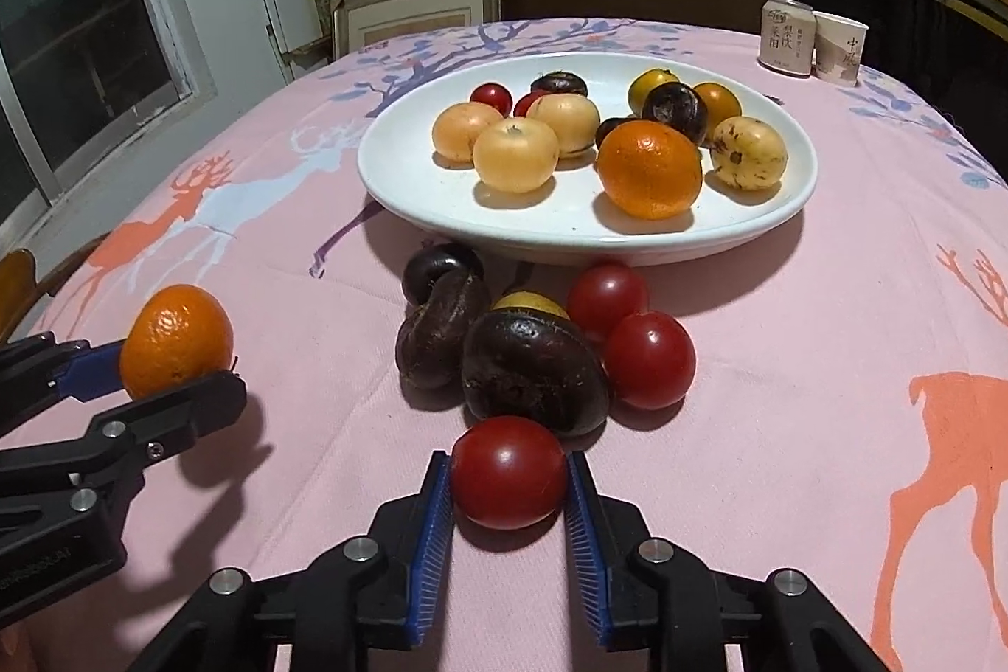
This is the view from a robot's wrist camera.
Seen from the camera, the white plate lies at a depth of 14.7 cm.
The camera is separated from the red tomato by 10.9 cm.
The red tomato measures 3.0 cm across.
